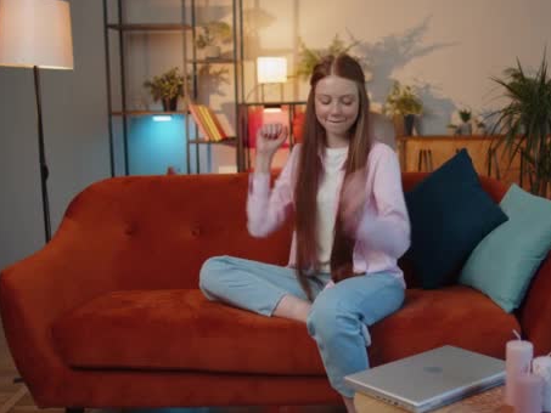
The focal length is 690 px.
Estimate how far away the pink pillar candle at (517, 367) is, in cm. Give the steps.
Endpoints: (515, 339), (513, 406)
Actual size ≈ 11.5 cm
Size in the image = √((515 − 513)² + (406 − 339)²) = 67 px
Distance from the camera = focal length × actual size ÷ size in the image = 690 × 11.5 ÷ 67 = 118.4 cm
